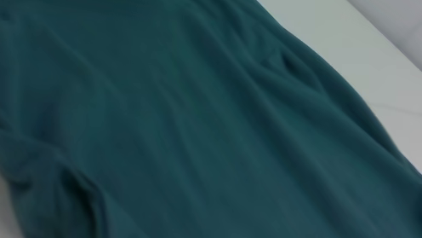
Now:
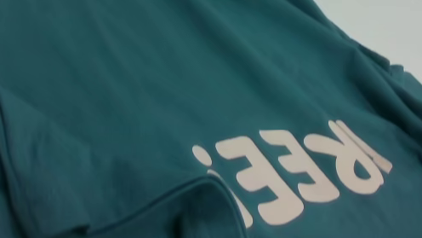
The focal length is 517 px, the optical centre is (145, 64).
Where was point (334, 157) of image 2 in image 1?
out of view
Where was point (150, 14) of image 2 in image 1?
[227, 125]
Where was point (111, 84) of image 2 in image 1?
[188, 193]
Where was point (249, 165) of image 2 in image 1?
out of view
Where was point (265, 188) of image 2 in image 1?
out of view
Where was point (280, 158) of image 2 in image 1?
out of view
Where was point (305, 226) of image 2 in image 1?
out of view
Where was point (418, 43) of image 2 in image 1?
out of view
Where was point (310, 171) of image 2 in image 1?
out of view
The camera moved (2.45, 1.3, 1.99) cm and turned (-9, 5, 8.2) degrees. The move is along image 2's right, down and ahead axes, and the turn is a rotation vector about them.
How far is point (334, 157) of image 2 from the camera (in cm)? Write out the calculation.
Same point in image 1: out of view, so can't triangulate
Estimated depth ≈ 32.9 cm
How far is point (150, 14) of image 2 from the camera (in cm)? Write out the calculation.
Same point in image 1: (227, 125)
Lens distortion: small
Corrected for the turn = (227, 125) rotated by (9, -5, -8.2) degrees = (183, 35)
Parallax in x = 183 − 150 = 33 px
Pixels from centre = 183 − 145 = 38 px
Depth = (focal length × move right − pixels from centre × move ahead) ÷ parallax = (517 × 2.45 − 38 × 1.99) ÷ 33 = (1266.65 − 75.62) ÷ 33 = 1191.03 ÷ 33 = 36.1 cm
